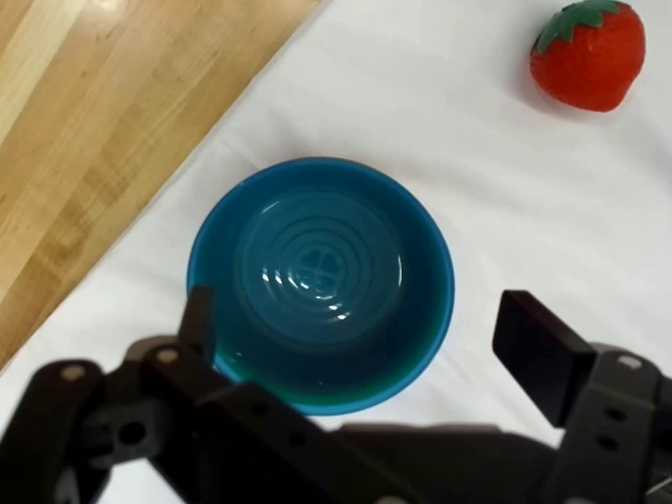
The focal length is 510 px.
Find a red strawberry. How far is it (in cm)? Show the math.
Location: (593, 64)
Opposite edges: (545, 24), (635, 79)
Span in the image = √((635 − 545)² + (79 − 24)²) = 105 px
Physical span ≈ 4.7 cm
Depth = focal length × physical span ÷ span in the image = 510 × 4.7 ÷ 105 = 22.8 cm
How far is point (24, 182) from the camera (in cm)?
32.1
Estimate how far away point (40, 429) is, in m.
0.089
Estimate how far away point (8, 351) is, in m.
0.345
